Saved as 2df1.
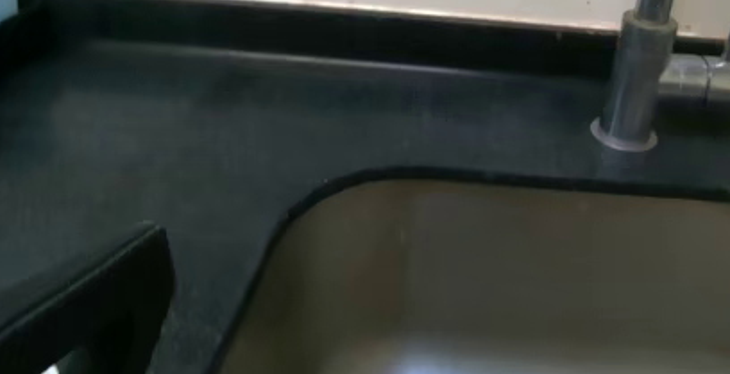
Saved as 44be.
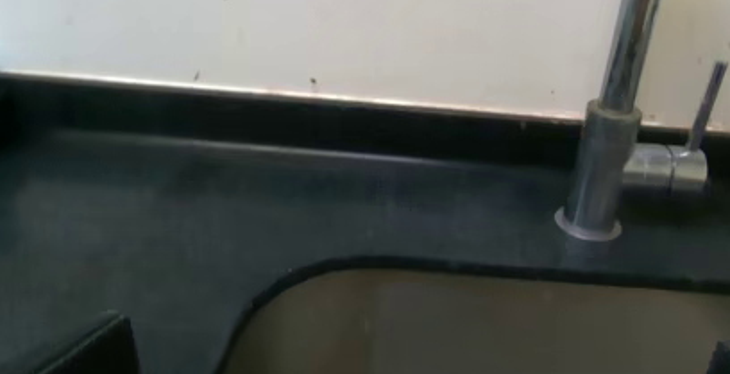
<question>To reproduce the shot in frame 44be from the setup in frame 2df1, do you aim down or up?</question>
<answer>up</answer>
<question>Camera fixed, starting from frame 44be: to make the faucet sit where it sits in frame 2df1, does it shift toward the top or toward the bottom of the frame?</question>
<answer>toward the top</answer>
